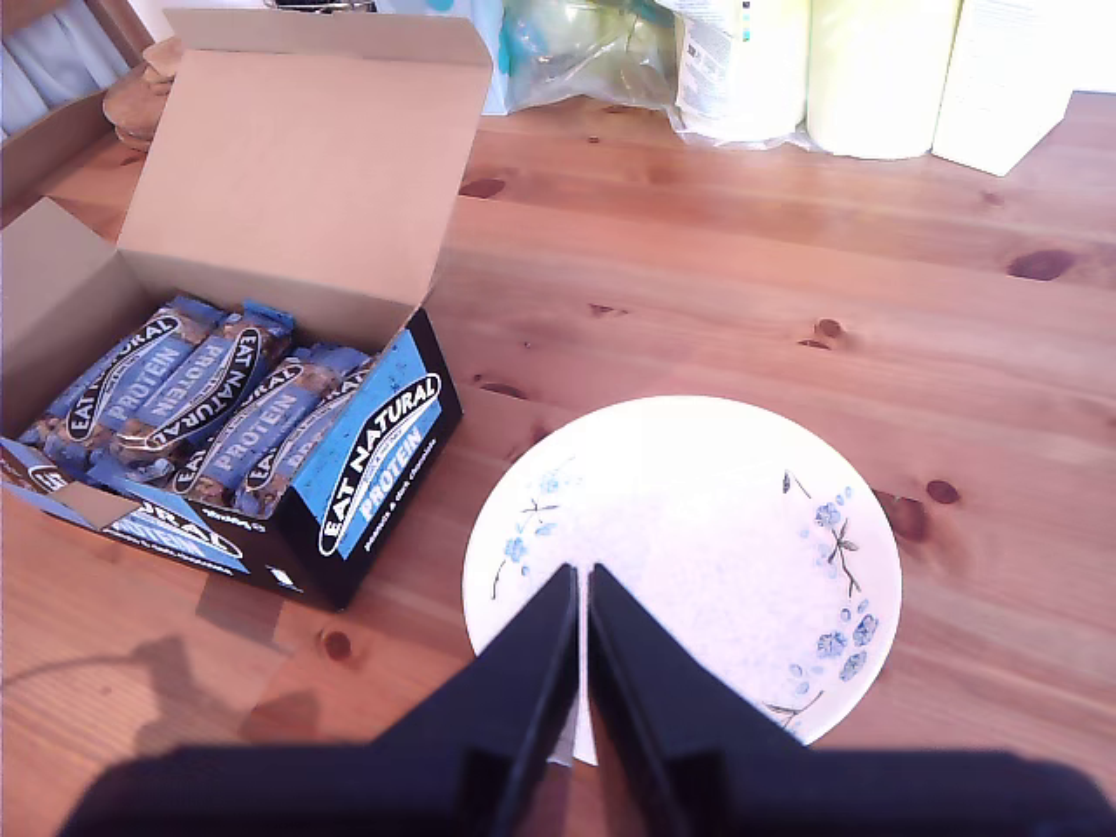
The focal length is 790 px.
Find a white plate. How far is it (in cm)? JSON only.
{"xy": [715, 504], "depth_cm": 40.4}
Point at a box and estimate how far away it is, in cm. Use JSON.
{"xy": [300, 182], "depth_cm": 46.1}
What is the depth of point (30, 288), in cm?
46.6
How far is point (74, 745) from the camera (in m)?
0.380
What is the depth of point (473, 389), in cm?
49.8
